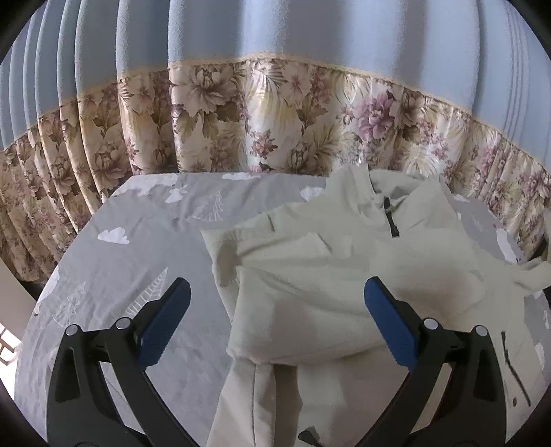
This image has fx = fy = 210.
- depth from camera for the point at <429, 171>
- The point at <429, 171> sits 0.485 metres from the camera.
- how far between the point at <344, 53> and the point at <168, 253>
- The 3D distance between the point at <344, 53> and the point at <168, 253> comes to 0.518 metres.
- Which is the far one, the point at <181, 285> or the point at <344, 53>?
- Between the point at <344, 53> and the point at <181, 285>, the one that lies farther from the camera is the point at <344, 53>.
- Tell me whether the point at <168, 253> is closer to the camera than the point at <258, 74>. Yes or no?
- yes
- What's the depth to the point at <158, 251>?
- Along the camera's viewing axis, the point at <158, 251> is 0.259 metres out.
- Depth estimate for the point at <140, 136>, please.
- The point at <140, 136> is at a depth of 0.392 metres.
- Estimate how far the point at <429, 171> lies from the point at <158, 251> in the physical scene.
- As the crow flies, the point at <158, 251> to the point at <429, 171> is 0.675 metres.
